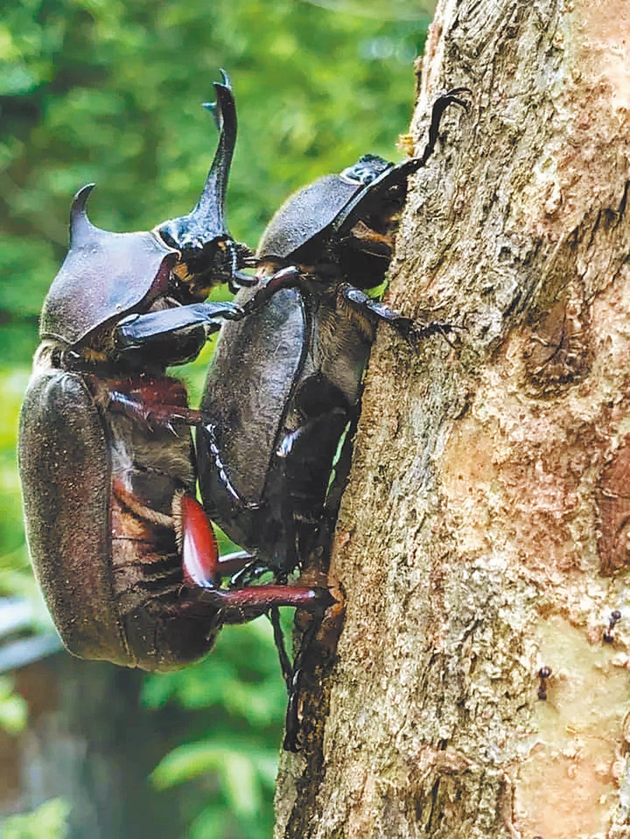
Q1. How far is the rhinoceros beetle @ (132, 439) from where the picture was taken?
A1. approximately 13.6 cm

